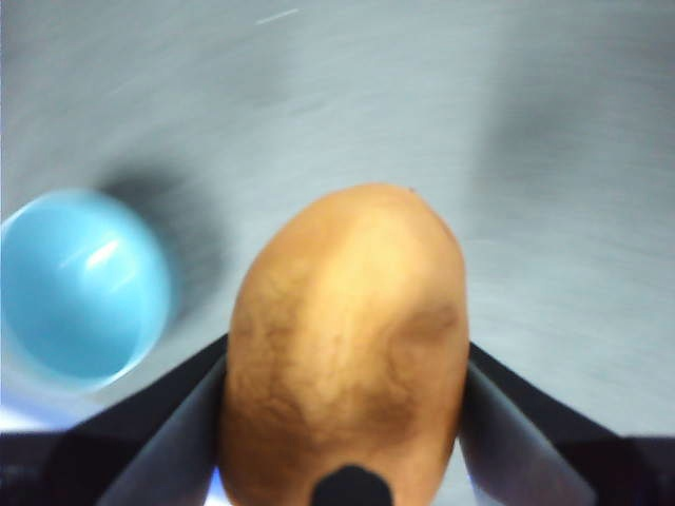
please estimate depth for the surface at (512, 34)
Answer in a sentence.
By my estimate, the surface at (512, 34) is 0.289 meters from the camera.
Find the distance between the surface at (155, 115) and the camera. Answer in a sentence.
The distance from the camera to the surface at (155, 115) is 0.330 meters.
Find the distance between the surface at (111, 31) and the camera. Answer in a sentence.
Seen from the camera, the surface at (111, 31) lies at a depth of 0.332 meters.
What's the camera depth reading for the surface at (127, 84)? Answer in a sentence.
From the lens, the surface at (127, 84) is about 0.332 meters away.
